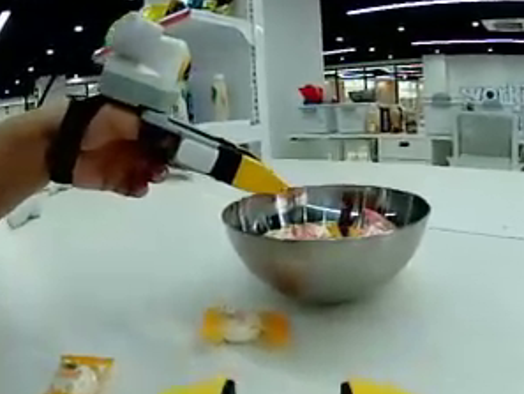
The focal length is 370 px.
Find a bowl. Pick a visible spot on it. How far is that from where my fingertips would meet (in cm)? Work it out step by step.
Where the fingertips would meet: pixel (317, 356), depth ≈ 12.8 cm
Bowl: pixel (311, 271), depth ≈ 28.2 cm
Ahead = object depth - fingertip depth = 28.2 - 12.8 = 15.4 cm
Right of the fingertips ≈ 0.8 cm
Down from the fingertips ≈ -0.4 cm
Distance = √(ahead² + right² + down²) = √(15.4² + 0.8² + (-0.4)²) = 15.4 cm
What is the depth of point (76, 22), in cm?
440.6
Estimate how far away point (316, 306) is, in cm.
34.6
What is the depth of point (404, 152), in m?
2.466
